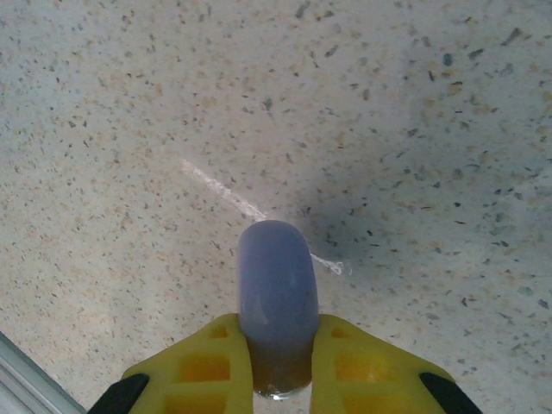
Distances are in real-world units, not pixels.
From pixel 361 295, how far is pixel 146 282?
0.118m

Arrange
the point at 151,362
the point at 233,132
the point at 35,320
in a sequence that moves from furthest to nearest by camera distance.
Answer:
the point at 35,320, the point at 233,132, the point at 151,362

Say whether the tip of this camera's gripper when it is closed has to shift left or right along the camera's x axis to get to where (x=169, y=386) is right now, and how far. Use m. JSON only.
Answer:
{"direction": "left", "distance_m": 0.020}

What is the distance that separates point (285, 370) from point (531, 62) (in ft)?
0.334

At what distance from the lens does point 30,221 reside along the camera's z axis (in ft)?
0.701

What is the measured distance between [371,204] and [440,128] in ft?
0.109

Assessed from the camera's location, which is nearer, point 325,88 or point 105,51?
point 325,88

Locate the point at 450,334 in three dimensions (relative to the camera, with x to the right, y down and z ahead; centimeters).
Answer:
(6.4, 4.6, 12.4)

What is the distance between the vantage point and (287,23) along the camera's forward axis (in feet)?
0.365

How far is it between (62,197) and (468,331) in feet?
0.693

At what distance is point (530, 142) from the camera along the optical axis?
9.5cm

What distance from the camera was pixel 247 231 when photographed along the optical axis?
0.303ft

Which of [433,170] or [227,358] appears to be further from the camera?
[433,170]

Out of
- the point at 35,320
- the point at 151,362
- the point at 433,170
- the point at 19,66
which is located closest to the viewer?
the point at 151,362

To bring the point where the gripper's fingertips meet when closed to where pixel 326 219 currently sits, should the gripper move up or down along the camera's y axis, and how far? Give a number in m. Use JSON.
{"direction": "up", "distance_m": 0.031}

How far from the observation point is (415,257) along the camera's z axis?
0.393ft

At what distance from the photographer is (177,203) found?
0.157 metres

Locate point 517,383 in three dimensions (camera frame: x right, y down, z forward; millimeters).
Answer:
(86, 62, 119)

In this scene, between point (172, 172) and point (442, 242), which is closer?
point (442, 242)

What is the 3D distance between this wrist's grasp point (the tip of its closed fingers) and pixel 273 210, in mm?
56

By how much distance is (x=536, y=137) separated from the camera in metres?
0.094

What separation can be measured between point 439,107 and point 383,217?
40 millimetres

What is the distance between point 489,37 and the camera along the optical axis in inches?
3.59

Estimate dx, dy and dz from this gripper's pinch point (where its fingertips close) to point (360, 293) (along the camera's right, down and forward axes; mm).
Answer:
(32, -2, 40)

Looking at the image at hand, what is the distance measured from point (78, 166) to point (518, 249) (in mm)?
198

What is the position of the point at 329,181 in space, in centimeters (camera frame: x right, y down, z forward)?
(1.9, -1.1, 12.4)

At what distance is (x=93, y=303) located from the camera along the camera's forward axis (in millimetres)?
215
